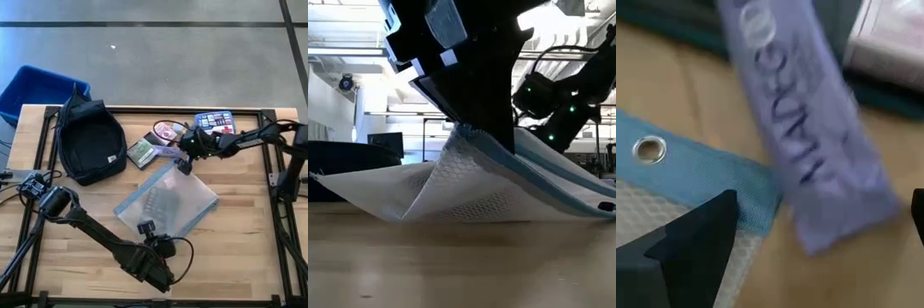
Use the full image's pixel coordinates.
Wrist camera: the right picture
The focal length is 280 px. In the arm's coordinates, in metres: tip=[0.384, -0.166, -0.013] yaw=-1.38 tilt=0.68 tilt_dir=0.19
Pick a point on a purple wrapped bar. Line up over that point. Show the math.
Purple wrapped bar: pixel (810, 146)
Going straight down, the gripper lands at: (828, 202)
Gap right in the image ≈ -0.007 m
Gap up in the image ≈ 0.015 m
Image right, in the arm's axes = (cos(yaw), sin(yaw)) = (cos(-1.38), sin(-1.38)) = (0.190, -0.982)
Image up, in the arm's axes = (-sin(yaw), cos(yaw)) = (0.982, 0.190)
Move = gap right · image right + gap up · image up = -0.007 · (0.190, -0.982) + 0.015 · (0.982, 0.190) = (0.013, 0.010) m
New position = tip + move = (0.384, -0.166) + (0.013, 0.010) = (0.397, -0.156) m
Length of the move = √(0.013² + 0.010²) = 0.016 m
Already lined up (within 0.02 m)? 0.016 < 0.02, so yes
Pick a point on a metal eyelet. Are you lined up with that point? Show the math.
Metal eyelet: pixel (648, 150)
Going straight down, the gripper lands at: (828, 202)
Gap right in the image ≈ -0.073 m
Gap up in the image ≈ 0.020 m
Image right, in the arm's axes = (cos(yaw), sin(yaw)) = (cos(-1.38), sin(-1.38)) = (0.190, -0.982)
Image up, in the arm's axes = (-sin(yaw), cos(yaw)) = (0.982, 0.190)
Move = gap right · image right + gap up · image up = -0.073 · (0.190, -0.982) + 0.020 · (0.982, 0.190) = (0.006, 0.075) m
New position = tip + move = (0.384, -0.166) + (0.006, 0.075) = (0.390, -0.091) m
Length of the move = √(0.006² + 0.075²) = 0.075 m
Lined up (within 0.02 m)? 0.075 ≥ 0.02, so no
